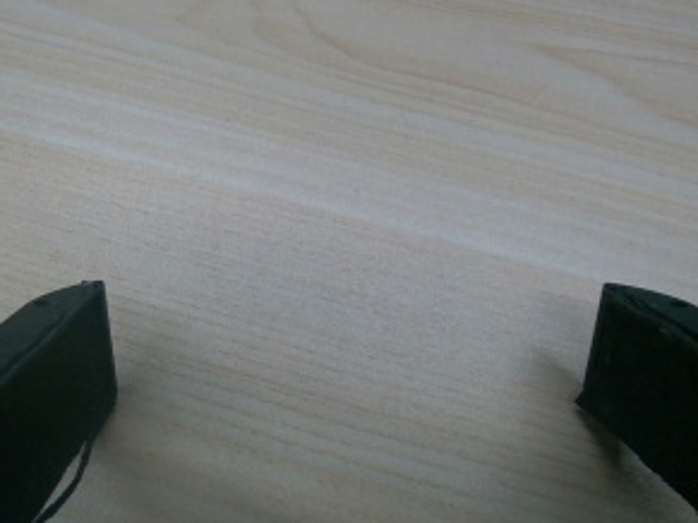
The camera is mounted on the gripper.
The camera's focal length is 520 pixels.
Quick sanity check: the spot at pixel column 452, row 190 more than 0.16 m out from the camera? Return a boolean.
false
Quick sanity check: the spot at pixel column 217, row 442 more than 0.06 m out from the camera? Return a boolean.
true
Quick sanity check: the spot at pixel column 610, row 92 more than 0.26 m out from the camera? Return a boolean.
false
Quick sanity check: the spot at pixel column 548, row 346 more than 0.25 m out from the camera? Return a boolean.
false
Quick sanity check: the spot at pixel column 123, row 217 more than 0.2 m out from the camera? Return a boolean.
false
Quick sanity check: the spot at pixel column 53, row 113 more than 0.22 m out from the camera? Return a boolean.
false
